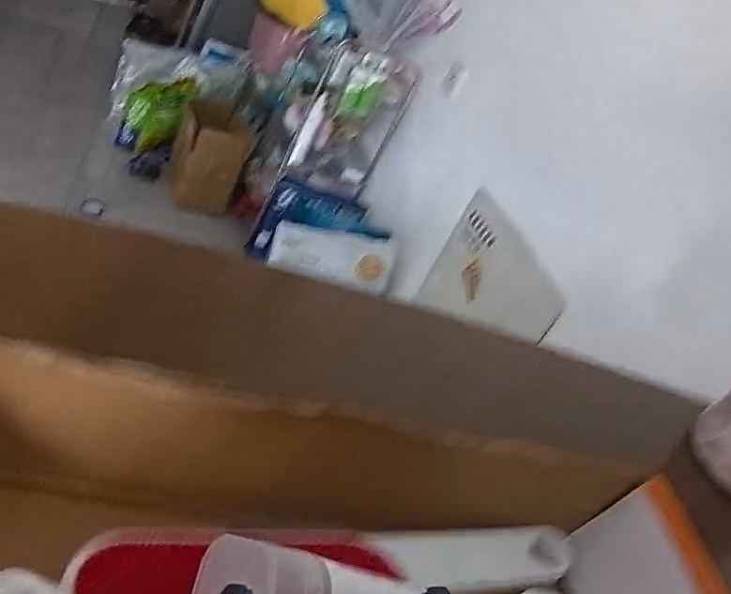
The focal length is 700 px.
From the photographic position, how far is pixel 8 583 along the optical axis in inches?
6.86

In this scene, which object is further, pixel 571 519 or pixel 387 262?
pixel 387 262

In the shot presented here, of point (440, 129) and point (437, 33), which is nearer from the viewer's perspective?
point (440, 129)

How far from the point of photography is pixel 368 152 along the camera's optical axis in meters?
2.022

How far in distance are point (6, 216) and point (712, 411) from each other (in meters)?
0.567

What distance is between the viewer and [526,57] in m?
1.469

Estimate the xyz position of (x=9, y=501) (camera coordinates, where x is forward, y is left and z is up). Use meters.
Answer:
(0.221, 0.129, -0.069)

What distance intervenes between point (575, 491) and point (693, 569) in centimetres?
6.9

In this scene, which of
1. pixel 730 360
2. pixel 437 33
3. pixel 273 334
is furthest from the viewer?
pixel 437 33

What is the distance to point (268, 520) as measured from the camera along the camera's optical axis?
27.5 cm

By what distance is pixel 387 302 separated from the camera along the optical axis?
0.481m

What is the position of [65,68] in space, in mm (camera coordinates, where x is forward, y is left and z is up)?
(2744, 1269, 1039)

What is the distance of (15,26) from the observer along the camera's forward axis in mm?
3007

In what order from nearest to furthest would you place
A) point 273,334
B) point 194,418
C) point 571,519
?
point 194,418 → point 571,519 → point 273,334

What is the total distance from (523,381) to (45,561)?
34.9 centimetres

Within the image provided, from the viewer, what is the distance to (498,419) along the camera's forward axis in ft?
1.386

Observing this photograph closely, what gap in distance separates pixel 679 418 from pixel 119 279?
0.477m

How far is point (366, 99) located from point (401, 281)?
0.490 metres

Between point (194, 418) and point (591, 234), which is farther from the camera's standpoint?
point (591, 234)

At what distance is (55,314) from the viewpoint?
0.319 meters

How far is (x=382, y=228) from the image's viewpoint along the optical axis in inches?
73.48

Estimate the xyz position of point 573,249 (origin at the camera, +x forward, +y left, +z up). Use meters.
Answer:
(1.175, -0.356, 0.090)

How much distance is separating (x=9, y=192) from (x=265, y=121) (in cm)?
81.3
